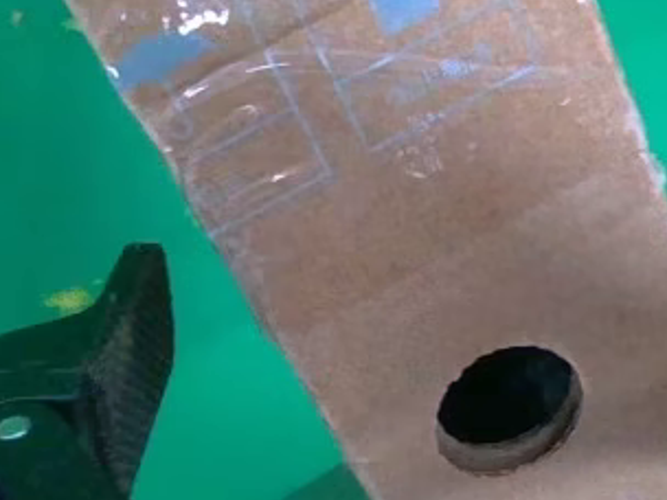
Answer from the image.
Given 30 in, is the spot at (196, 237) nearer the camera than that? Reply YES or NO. YES.
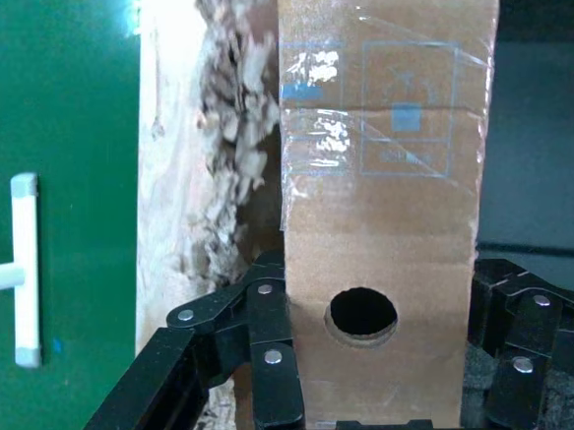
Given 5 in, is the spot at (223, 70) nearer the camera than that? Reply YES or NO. NO.
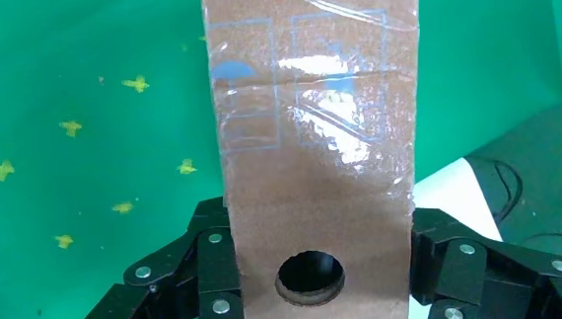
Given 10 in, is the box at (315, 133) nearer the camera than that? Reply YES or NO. YES.
